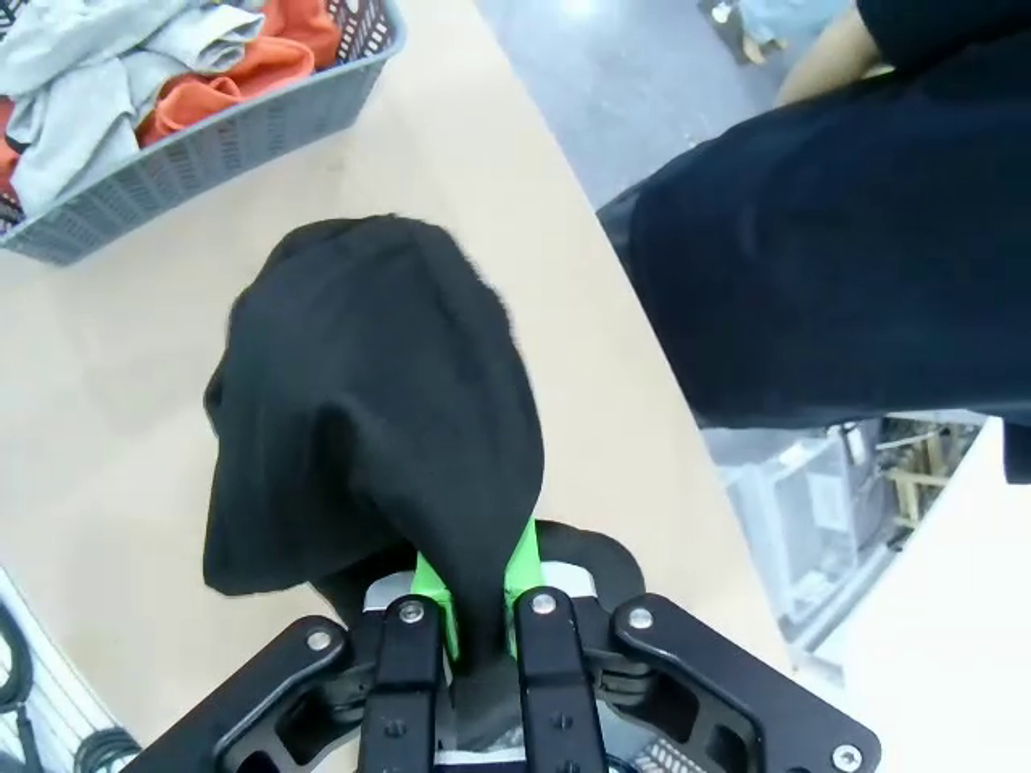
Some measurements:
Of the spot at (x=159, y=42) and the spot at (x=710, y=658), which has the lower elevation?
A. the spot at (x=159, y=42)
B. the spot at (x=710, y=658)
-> A
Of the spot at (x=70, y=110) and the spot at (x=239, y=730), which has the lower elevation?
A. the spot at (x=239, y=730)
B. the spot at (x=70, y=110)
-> B
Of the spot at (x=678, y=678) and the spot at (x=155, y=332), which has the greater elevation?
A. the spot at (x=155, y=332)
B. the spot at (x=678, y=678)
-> B
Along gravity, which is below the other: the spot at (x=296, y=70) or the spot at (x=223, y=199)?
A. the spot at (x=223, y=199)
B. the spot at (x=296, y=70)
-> A
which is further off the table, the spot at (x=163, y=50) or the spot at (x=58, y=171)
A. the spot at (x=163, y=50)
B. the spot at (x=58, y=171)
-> A
